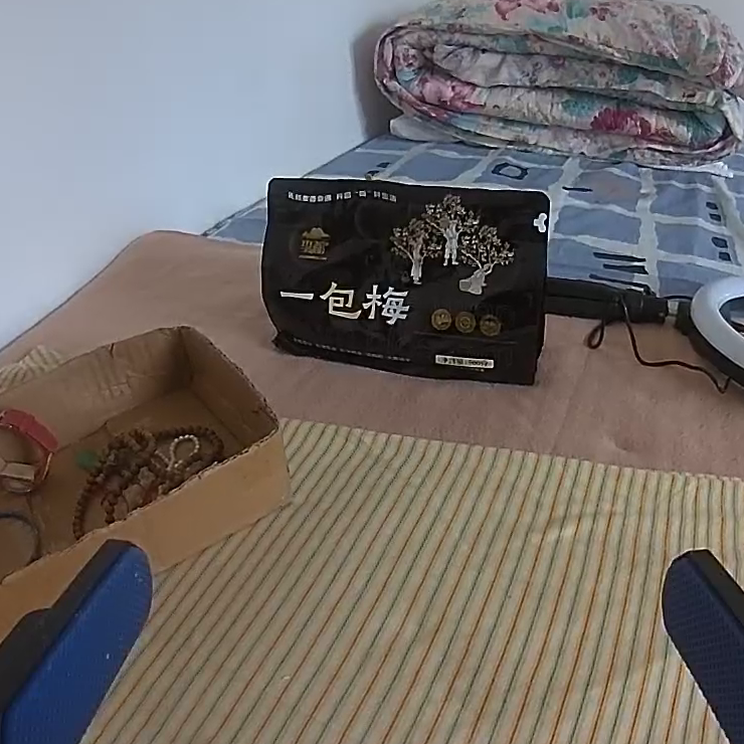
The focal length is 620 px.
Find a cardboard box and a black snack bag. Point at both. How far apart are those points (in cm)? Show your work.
Cardboard box: at (164, 377), depth: about 46.4 cm
Black snack bag: at (376, 272), depth: about 49.5 cm
Gap across the image: about 18.7 cm
Depth gap = 49.5 - 46.4 = 3.1 cm
Straight-line distance = sqrt(gap across the image^2 + depth gap^2) = sqrt(18.7^2 + 3.1^2) = 19.0 cm
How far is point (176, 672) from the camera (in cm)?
28.3
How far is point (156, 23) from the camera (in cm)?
65.7
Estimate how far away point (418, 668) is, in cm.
28.7
